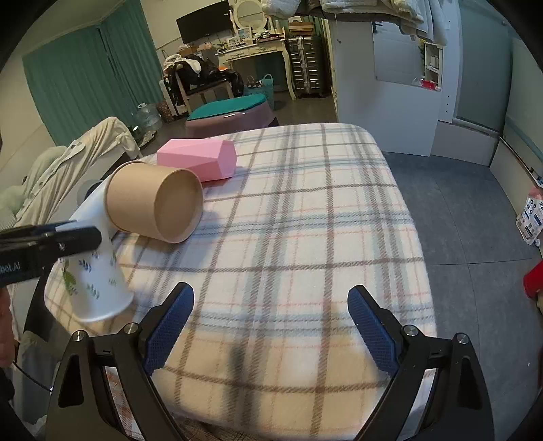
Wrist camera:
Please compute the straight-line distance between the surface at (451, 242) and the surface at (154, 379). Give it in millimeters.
1023 millimeters
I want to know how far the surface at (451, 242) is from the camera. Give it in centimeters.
65.3 centimeters
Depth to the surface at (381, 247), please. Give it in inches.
6.2 inches
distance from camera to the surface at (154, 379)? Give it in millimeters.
118 millimeters
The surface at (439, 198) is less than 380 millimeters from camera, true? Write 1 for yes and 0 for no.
0
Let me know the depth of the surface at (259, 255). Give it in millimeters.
178 millimeters
